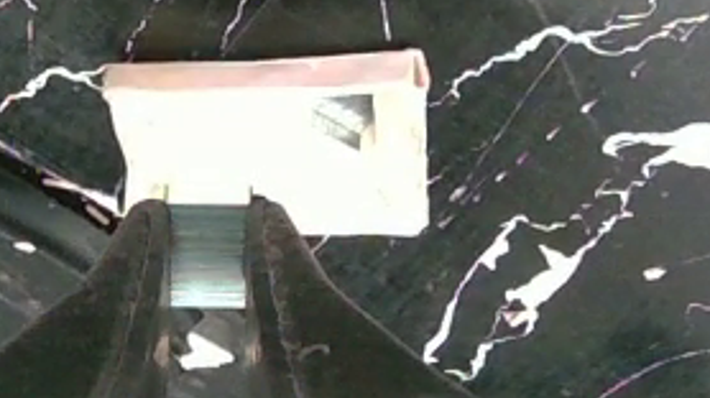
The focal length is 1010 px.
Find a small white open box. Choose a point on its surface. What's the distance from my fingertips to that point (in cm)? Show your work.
Where the fingertips would meet: at (210, 230), depth ≈ 14.9 cm
Small white open box: at (284, 144), depth ≈ 17.6 cm
Forward = object depth - fingertip depth = 17.6 - 14.9 = 2.7 cm
Right of the fingertips ≈ 1.3 cm
Down from the fingertips ≈ -1.1 cm
Straight-line distance = sqrt(forward^2 + right^2 + down^2) = sqrt(2.7^2 + 1.3^2 + (-1.1)^2) = 3.2 cm
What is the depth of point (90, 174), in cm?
19.5
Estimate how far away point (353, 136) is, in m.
0.172
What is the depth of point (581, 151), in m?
0.180
